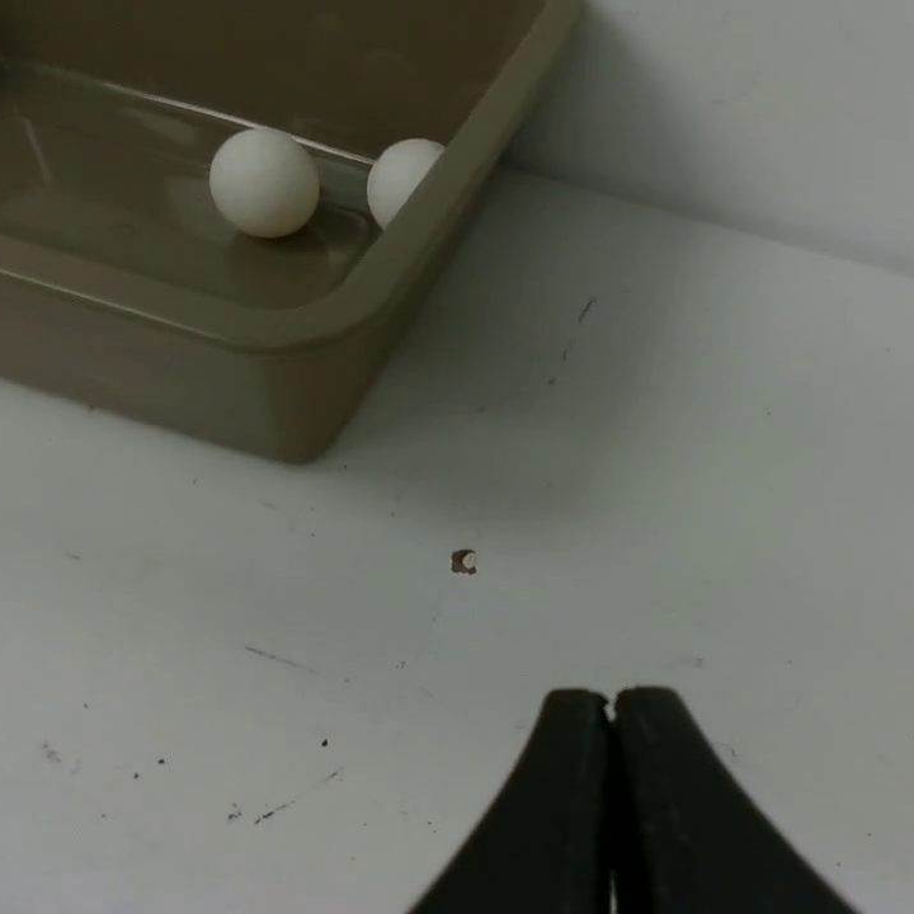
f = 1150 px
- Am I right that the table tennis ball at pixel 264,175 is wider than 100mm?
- no
